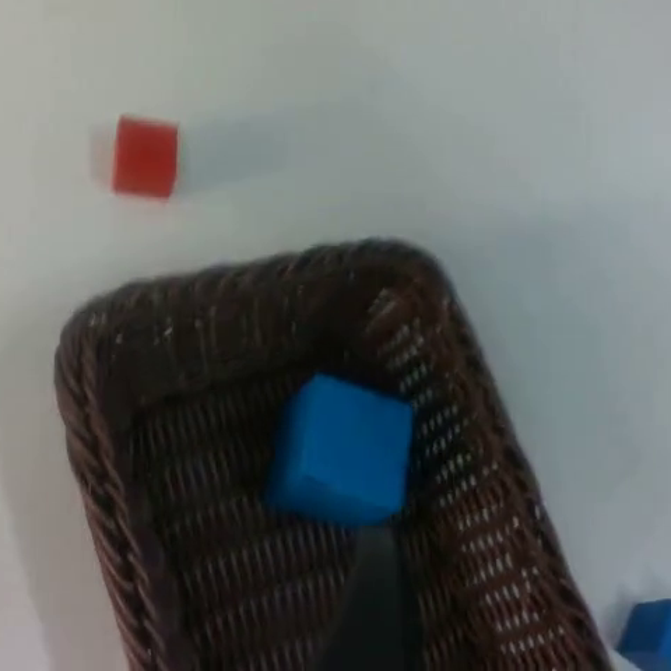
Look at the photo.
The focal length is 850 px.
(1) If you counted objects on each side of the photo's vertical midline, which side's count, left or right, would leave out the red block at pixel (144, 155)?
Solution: right
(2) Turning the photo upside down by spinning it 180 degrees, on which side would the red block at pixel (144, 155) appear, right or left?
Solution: right
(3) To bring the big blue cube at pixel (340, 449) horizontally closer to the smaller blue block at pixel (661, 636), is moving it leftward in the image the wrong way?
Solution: yes
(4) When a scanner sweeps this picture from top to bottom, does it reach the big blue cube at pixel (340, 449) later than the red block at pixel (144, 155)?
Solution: yes
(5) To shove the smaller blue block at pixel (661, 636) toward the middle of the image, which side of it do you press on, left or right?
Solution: right
